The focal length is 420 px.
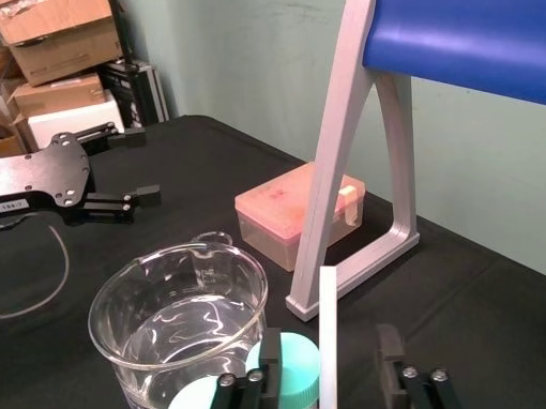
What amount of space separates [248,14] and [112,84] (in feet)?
2.845

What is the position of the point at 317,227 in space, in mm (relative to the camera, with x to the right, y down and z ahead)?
(34, 18, 323)

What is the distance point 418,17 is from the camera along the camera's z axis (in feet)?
0.806

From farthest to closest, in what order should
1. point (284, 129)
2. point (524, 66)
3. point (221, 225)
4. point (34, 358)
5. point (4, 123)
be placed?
point (4, 123) > point (284, 129) > point (221, 225) > point (34, 358) > point (524, 66)

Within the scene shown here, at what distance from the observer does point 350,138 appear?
30.2 centimetres

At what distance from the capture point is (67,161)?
362mm

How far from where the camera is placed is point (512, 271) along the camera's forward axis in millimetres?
386

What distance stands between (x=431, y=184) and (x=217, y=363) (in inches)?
26.77

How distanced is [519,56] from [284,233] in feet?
0.791

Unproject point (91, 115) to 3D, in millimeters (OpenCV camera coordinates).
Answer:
(-663, -328, 1585)

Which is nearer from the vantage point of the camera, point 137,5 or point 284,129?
point 284,129

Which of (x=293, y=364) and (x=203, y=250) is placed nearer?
(x=293, y=364)

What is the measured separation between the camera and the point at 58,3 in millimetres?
1485

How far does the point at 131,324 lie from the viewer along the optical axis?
258mm

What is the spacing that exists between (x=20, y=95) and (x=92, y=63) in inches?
11.17

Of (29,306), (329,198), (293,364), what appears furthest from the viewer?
(29,306)

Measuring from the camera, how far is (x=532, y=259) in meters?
0.671

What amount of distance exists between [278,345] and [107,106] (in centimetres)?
160.8

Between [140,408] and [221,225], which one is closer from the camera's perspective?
[140,408]

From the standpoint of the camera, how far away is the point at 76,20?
1.516m

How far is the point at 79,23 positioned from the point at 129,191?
4.012 ft

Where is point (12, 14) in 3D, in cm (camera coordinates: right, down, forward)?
(-86.0, -63.0, 143.9)

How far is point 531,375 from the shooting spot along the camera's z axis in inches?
11.66
